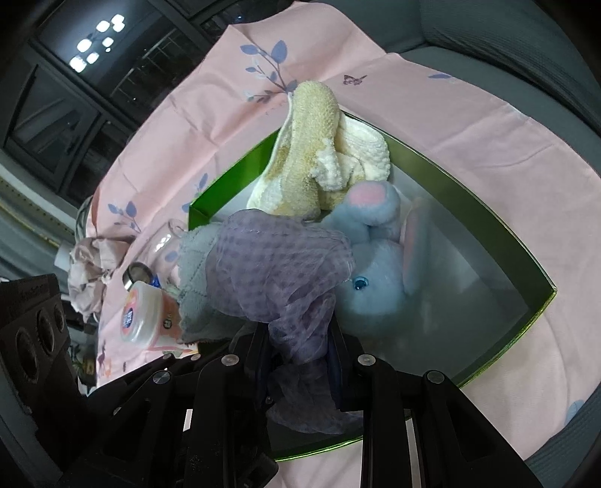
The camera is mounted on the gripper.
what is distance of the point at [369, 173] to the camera 7.0 in
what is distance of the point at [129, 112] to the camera 31.3 in
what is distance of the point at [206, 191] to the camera 10.1 in
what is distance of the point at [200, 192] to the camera 17.2 in
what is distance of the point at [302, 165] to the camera 6.8 in
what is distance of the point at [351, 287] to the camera 4.8 in
